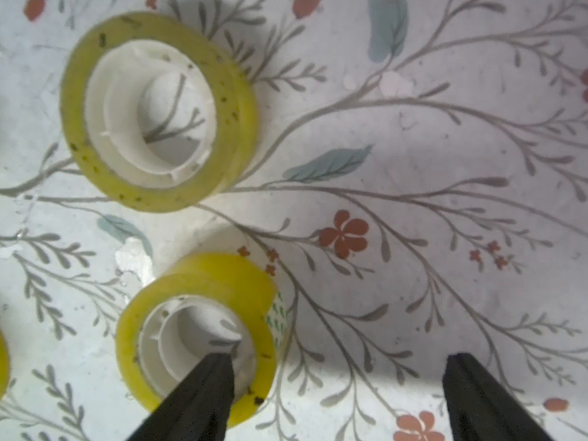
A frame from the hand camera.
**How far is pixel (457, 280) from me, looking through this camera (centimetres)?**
roughly 10 centimetres

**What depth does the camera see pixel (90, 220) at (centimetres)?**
roughly 12 centimetres

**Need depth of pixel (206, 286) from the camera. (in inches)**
roughly 4 inches

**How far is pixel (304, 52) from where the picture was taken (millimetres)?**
roughly 94 millimetres

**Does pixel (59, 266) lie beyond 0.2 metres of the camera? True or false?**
false

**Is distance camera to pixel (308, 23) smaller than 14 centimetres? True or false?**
true

